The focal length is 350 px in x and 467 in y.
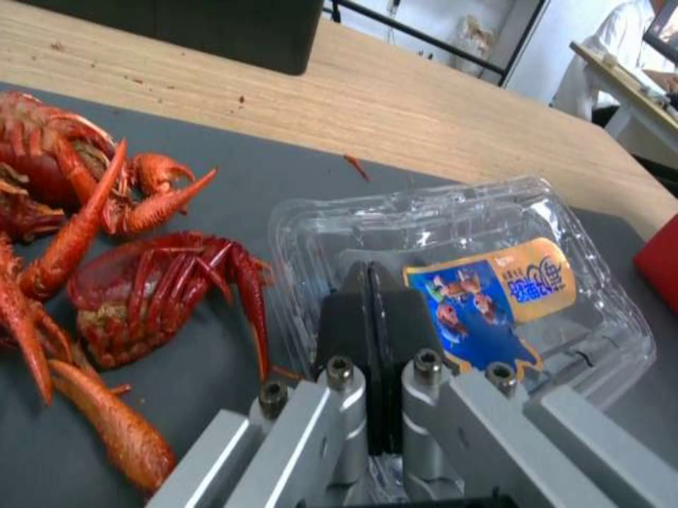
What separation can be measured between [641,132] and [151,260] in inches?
62.12

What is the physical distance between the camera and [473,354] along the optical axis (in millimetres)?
162

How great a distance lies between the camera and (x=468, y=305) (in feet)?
0.56

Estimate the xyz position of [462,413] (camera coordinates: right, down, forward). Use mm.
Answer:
(29, 28, 80)

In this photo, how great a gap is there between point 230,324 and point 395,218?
12.3 cm

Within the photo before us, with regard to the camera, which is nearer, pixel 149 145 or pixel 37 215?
pixel 37 215

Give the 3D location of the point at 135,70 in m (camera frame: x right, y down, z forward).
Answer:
(-0.136, -0.094, 0.231)

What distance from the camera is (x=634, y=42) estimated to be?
169.2cm

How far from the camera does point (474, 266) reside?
18.6 cm

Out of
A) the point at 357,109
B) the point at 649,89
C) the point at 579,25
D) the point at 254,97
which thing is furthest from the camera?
the point at 579,25

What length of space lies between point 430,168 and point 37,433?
27.6 centimetres

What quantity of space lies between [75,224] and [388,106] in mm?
282

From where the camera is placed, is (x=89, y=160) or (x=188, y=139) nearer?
(x=89, y=160)

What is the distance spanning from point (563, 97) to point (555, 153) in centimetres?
198.9

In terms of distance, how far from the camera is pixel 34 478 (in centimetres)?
9.7

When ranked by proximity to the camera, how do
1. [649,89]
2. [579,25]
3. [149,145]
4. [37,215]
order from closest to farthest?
[37,215] < [149,145] < [649,89] < [579,25]

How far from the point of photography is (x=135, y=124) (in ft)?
0.65

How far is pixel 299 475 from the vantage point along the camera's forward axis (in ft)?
0.24

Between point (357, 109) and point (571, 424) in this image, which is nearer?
point (571, 424)

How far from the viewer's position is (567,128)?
554 mm

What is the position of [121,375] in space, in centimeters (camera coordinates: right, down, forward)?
(-7.7, 3.2, 12.1)

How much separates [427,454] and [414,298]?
0.138 feet

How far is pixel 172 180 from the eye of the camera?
16.5cm
